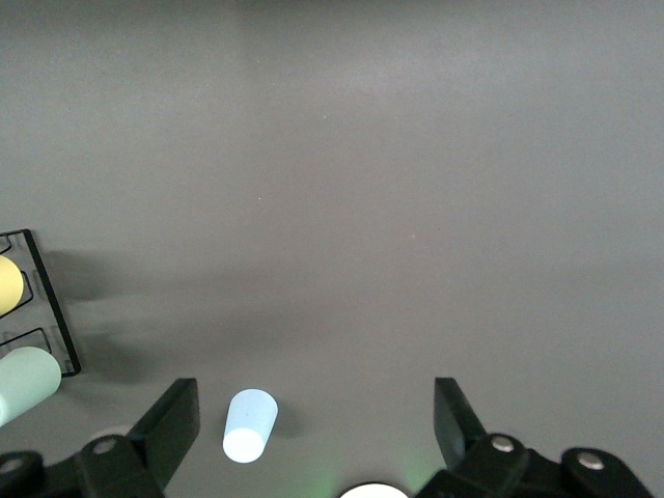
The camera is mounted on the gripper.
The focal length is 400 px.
<question>Give your best guess for how wide the blue cup near (x=250, y=425) is. (Unit: centimetres) A rough figure will do. Just the number.</question>
<answer>7</answer>
<question>how big is the blue cup near (x=250, y=425) lengthwise
(Unit: centimetres) A rough figure will do. Just the number.</question>
<answer>11</answer>
<question>Compute the depth of the blue cup near (x=250, y=425) in camera coordinates. (Unit: centimetres) A rough figure will do. Just the number.</question>
<answer>56</answer>
